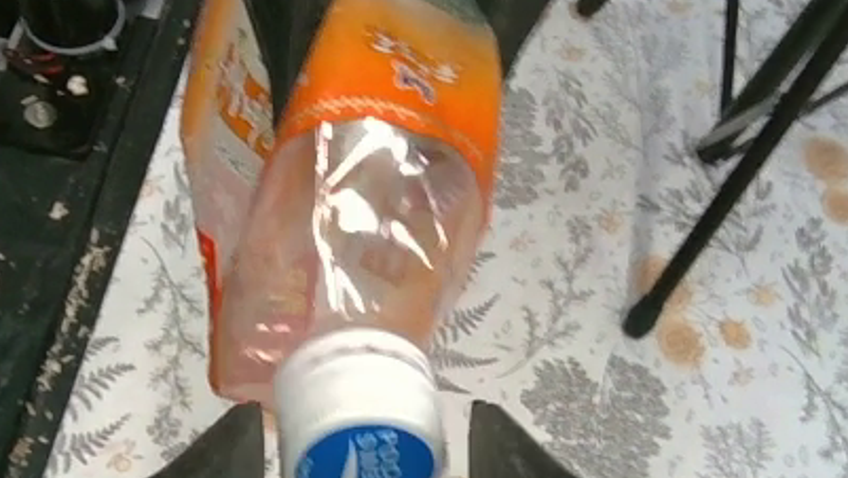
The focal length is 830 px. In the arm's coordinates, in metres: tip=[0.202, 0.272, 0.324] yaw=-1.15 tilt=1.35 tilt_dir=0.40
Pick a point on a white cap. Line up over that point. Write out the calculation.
White cap: pixel (358, 407)
Spot straight below the gripper: (367, 422)
Offset right in the picture ≈ -0.003 m
Offset up in the picture ≈ -0.001 m
Picture right, in the arm's axes = (cos(yaw), sin(yaw)) = (cos(-1.15), sin(-1.15)) = (0.408, -0.913)
Picture up, in the arm's axes = (-sin(yaw), cos(yaw)) = (0.913, 0.408)
Move = offset right × picture right + offset up × picture up = -0.003 × (0.408, -0.913) + (-0.001) × (0.913, 0.408) = (-0.002, 0.002) m
Target = tip + move = (0.202, 0.272) + (-0.002, 0.002) = (0.200, 0.274) m
Distance to move = √((-0.002)² + 0.002²) = 0.003 m
Lined up before the move (within 0.02 m)? 0.003 < 0.02, so yes
